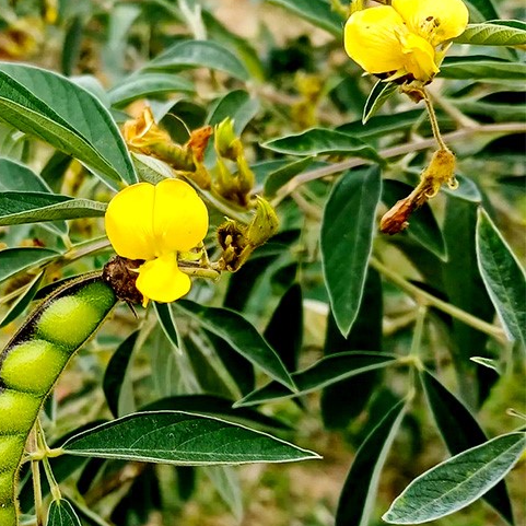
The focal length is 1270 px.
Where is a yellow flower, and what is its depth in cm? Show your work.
Location: (158, 233)
Edge pixels: (153, 185), (162, 302)
Span in the image = sqrt((162 - 153)^2 + (302 - 185)^2) = 117 px
Real span ≈ 2.2 cm
Depth = focal length * real span / span in the image = 1270 * 2.2 / 117 = 23.9 cm
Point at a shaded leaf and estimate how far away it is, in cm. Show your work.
Location: (180, 440)
Edge pixels: (67, 440), (316, 455)
Span in the image = sqrt((316 - 67)^2 + (455 - 440)^2) = 249 px
Real span ≈ 5.3 cm
Depth = focal length * real span / span in the image = 1270 * 5.3 / 249 = 27.0 cm
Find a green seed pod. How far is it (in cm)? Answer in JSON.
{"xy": [28, 396], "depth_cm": 24.9}
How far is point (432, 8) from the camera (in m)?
0.24
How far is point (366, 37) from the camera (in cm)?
23.9
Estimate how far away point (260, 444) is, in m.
0.26
